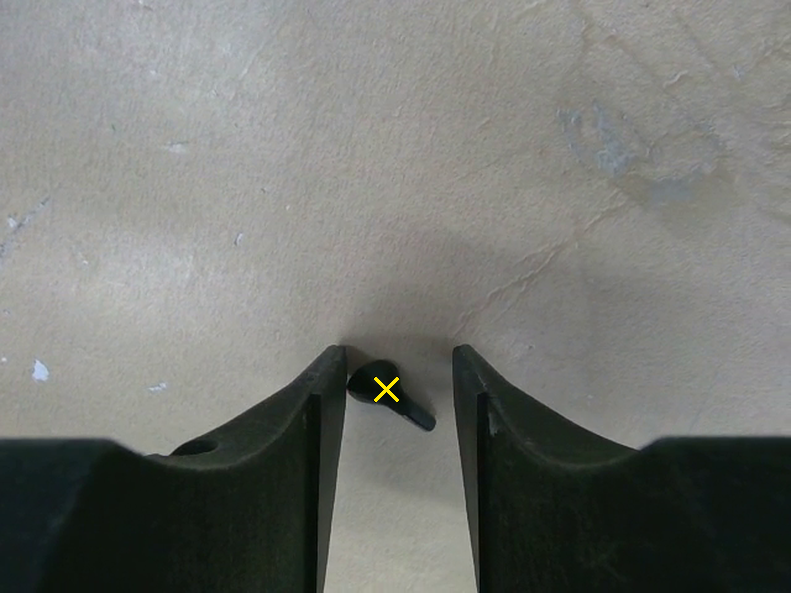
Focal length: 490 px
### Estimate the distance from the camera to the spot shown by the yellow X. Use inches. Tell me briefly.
It's about 6.1 in away.

